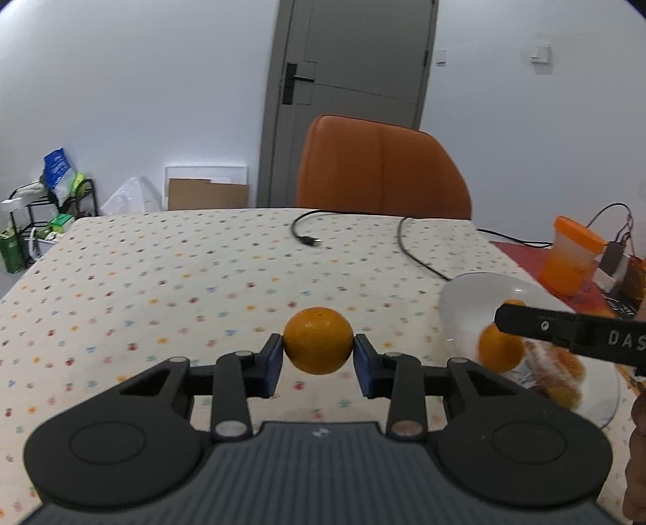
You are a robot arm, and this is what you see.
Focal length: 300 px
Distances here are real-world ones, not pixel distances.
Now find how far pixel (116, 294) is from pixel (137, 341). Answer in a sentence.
The distance of pixel (137, 341) from pixel (116, 294) is about 7.3 centimetres.
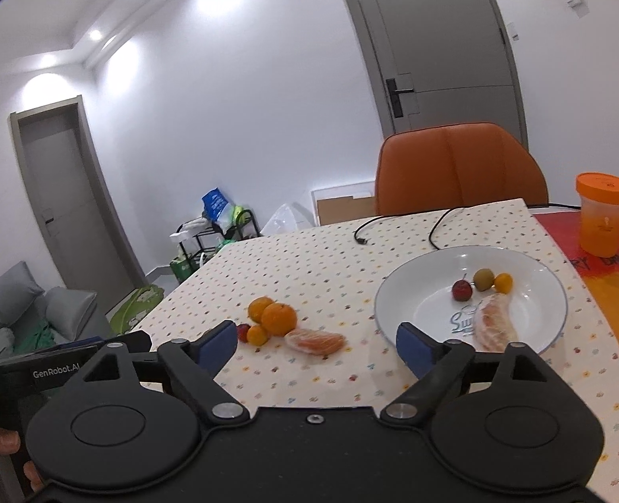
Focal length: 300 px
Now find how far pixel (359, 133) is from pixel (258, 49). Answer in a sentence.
The distance of pixel (258, 49) from pixel (359, 133) is about 87.3 centimetres.
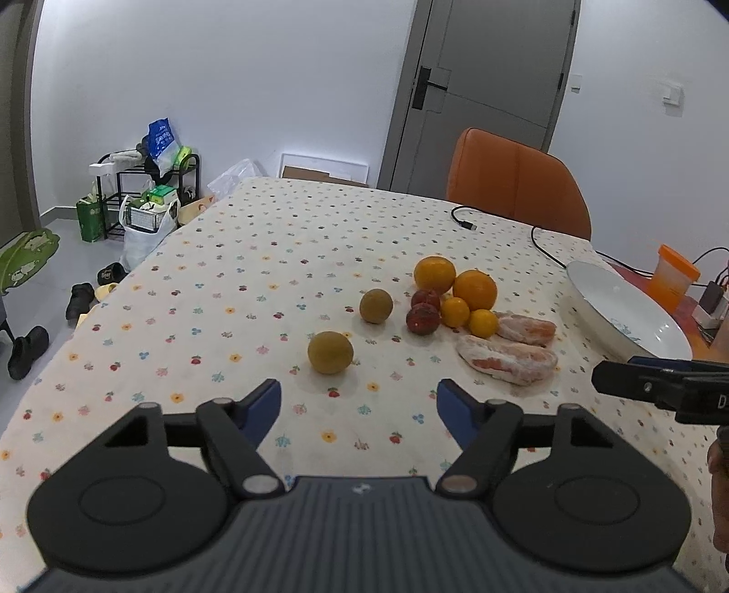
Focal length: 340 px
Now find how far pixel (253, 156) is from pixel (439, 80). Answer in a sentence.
The distance of pixel (439, 80) from pixel (253, 156) is about 106.1 centimetres.
